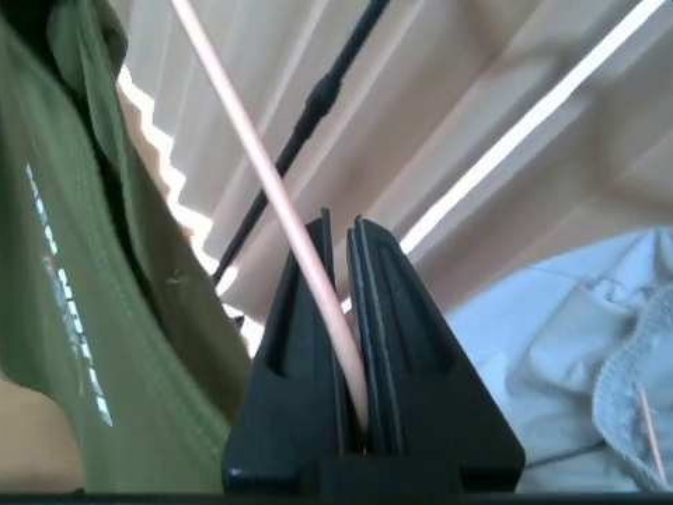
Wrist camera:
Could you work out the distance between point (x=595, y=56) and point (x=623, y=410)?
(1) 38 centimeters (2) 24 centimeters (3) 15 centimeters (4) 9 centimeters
1
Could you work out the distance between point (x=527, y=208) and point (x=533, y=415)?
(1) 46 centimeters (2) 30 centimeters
2
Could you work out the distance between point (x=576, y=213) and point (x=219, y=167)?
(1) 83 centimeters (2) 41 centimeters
1
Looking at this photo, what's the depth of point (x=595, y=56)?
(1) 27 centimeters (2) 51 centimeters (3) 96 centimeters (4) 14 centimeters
2
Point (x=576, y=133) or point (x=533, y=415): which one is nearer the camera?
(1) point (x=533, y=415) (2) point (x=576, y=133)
1
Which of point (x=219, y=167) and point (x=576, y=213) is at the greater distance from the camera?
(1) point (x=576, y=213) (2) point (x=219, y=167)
2
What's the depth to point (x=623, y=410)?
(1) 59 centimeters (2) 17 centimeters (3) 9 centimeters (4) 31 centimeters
4
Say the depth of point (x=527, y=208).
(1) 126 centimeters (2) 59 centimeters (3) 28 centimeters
2
